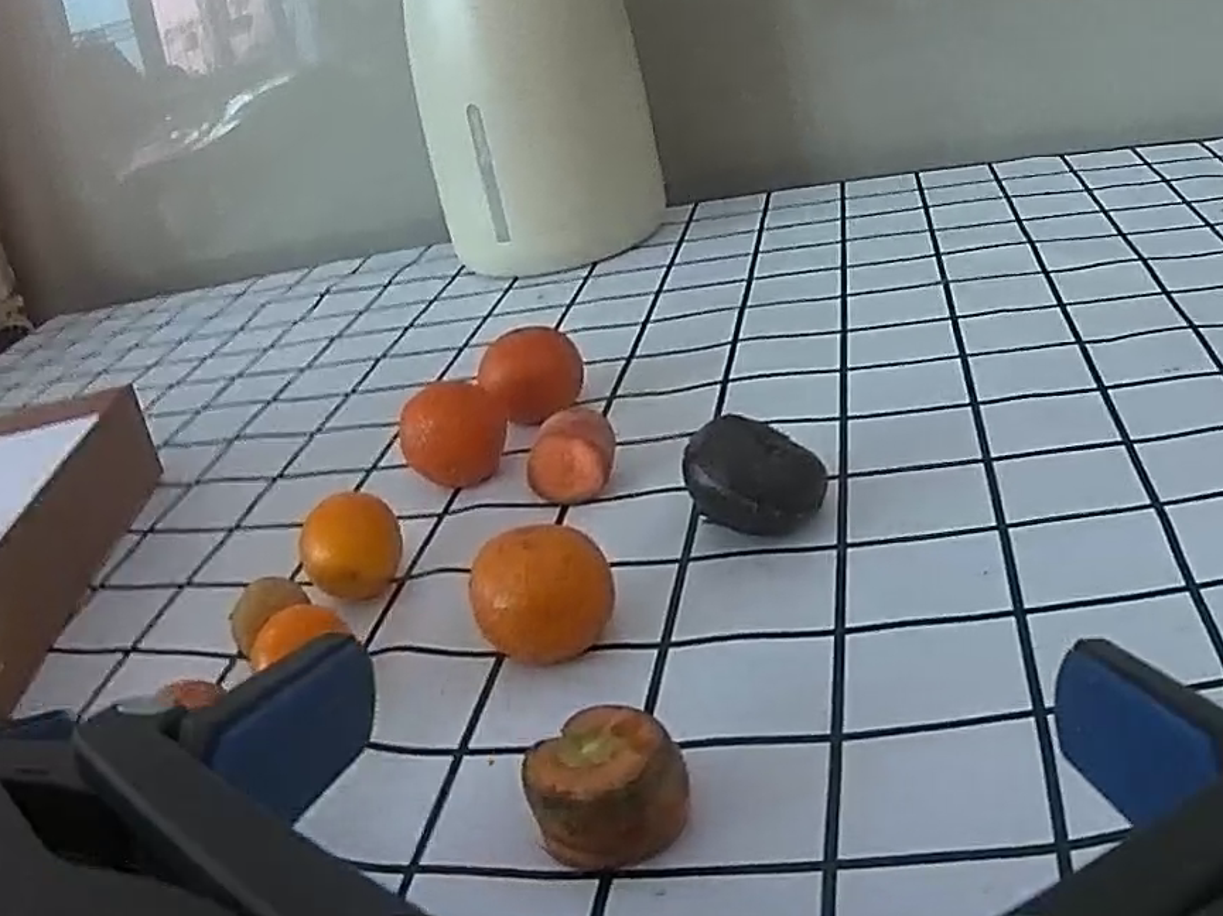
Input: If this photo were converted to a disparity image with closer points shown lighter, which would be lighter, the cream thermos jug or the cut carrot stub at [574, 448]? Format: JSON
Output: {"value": "the cut carrot stub"}
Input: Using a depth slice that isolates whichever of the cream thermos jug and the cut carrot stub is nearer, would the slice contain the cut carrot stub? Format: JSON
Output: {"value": "yes"}
